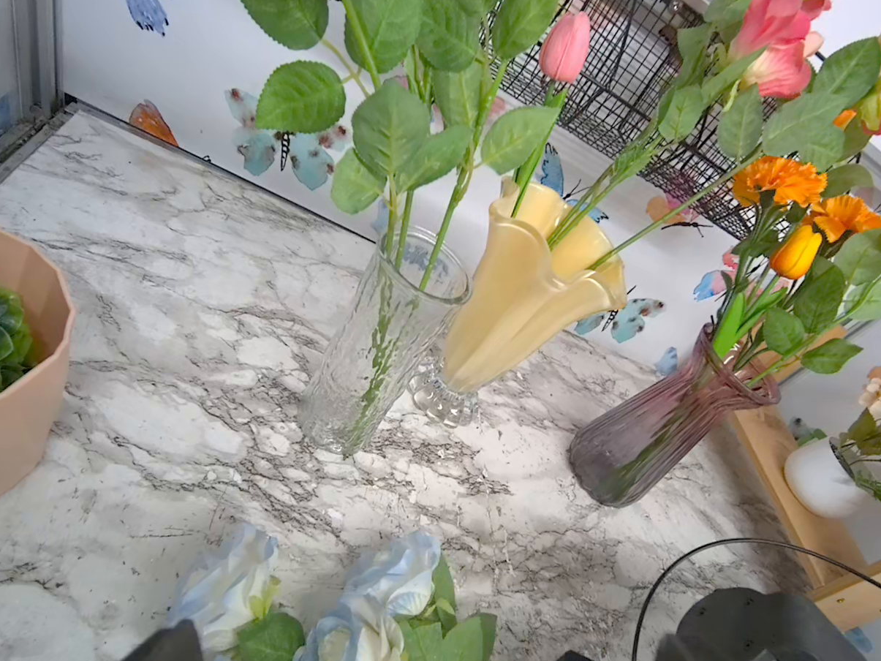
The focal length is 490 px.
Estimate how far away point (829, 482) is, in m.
0.652
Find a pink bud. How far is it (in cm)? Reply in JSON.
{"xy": [567, 45], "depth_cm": 37.3}
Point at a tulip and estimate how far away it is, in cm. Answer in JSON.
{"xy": [792, 262], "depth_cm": 46.5}
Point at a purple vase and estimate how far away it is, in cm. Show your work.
Pixel: (626, 450)
Opposite edges: (587, 491), (731, 371)
Size in pixels = √((731 - 587)² + (491 - 371)²) = 187 px
Real size ≈ 19.7 cm
Depth = focal length × real size / size in pixels = 490 × 19.7 / 187 = 51.6 cm
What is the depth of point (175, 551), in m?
0.347
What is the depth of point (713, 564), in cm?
62.6
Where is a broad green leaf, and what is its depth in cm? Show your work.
Pixel: (304, 94)
Opposite edges: (259, 96), (344, 96)
Size in pixels = 344 - 259 = 85 px
Real size ≈ 4.5 cm
Depth = focal length × real size / size in pixels = 490 × 4.5 / 85 = 25.9 cm
